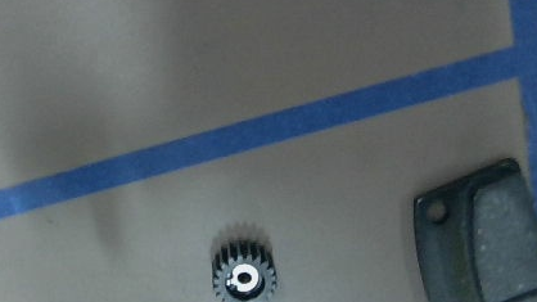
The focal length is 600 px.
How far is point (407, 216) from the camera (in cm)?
20.1
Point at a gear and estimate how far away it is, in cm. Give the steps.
Location: (244, 276)
Edges: (214, 276), (276, 273)
Size in pixels = sqrt((276 - 214)^2 + (276 - 273)^2) = 62 px
Actual size ≈ 2.0 cm
Distance from the camera = focal length * actual size / size in pixels = 600 * 2.0 / 62 = 19.4 cm
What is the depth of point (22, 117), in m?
0.19
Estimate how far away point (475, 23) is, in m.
0.18
